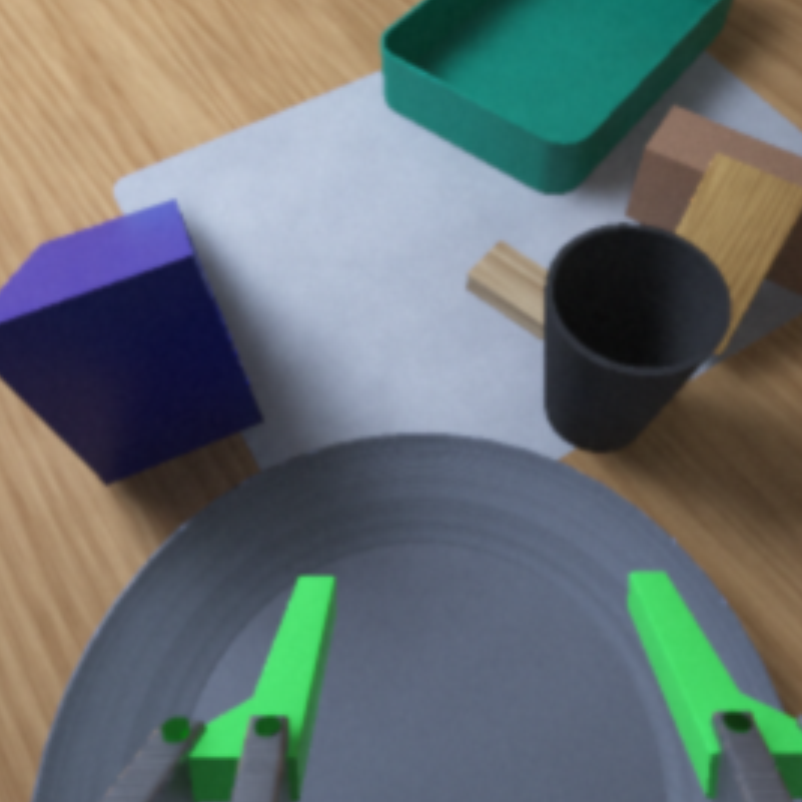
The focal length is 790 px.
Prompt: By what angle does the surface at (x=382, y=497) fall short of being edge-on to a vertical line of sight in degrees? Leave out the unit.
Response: 66

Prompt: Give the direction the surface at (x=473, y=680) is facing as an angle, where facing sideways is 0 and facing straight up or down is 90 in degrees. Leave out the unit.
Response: 90

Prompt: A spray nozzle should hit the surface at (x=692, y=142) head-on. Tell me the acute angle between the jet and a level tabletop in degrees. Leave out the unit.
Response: 90

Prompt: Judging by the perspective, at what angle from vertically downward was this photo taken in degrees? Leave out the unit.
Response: 27

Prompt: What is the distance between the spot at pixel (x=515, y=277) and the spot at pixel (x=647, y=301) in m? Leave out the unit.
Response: 0.08

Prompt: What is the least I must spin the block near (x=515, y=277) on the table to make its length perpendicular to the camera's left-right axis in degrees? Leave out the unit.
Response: 44

